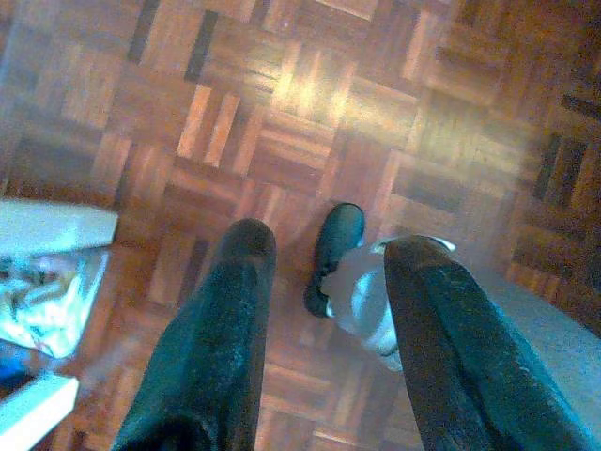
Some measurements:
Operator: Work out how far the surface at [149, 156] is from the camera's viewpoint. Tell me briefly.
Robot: The distance from the camera to the surface at [149, 156] is 25.6 inches.
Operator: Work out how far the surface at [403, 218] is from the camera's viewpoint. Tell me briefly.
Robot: The distance from the camera to the surface at [403, 218] is 26.2 inches.
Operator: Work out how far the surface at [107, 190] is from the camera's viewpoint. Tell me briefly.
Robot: The distance from the camera to the surface at [107, 190] is 25.6 inches.
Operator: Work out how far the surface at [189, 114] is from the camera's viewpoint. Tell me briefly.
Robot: The distance from the camera to the surface at [189, 114] is 25.5 inches.
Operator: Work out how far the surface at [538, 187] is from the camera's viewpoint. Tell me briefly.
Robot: The distance from the camera to the surface at [538, 187] is 26.7 inches.
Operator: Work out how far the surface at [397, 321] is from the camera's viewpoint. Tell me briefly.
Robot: The distance from the camera to the surface at [397, 321] is 3.7 inches.
